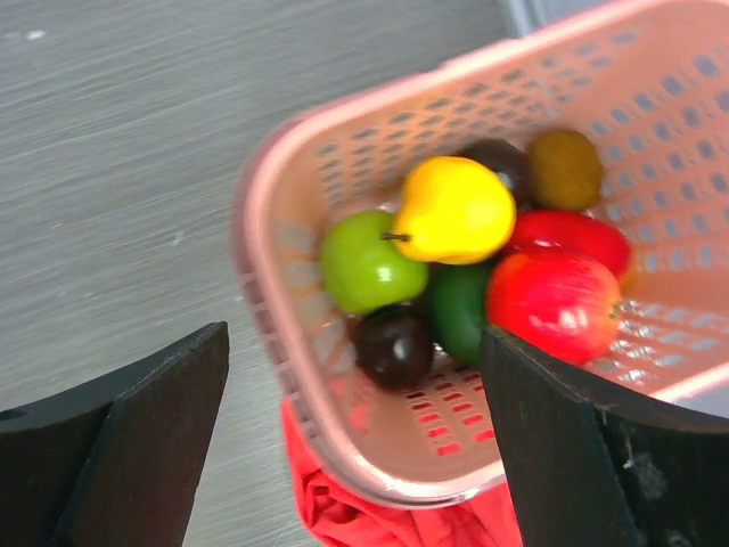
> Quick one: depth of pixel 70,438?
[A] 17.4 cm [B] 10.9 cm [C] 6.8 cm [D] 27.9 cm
C
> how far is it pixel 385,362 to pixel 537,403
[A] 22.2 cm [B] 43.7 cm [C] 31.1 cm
A
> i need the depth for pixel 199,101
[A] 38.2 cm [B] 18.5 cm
A
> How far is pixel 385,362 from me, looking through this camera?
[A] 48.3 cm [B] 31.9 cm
B
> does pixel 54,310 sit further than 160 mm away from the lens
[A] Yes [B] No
A
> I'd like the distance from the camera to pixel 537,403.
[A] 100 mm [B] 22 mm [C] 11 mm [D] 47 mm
A
